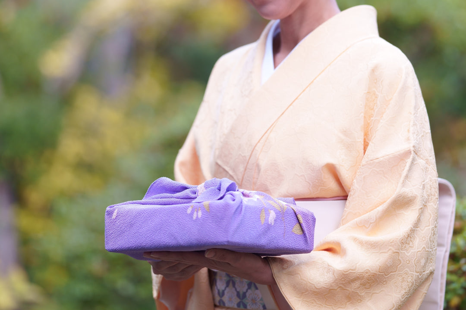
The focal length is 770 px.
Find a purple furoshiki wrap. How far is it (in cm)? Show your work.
Location: (208, 220)
Opposite edges: (105, 220), (314, 222)
Size in pixels = √((314 − 105)² + (222 − 220)²) = 209 px
True size ≈ 28.0 cm
Depth = focal length × true size ÷ size in pixels = 770 × 28.0 ÷ 209 = 103.2 cm
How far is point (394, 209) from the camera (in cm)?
112.3
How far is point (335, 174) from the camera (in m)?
1.18
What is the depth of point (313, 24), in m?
1.33
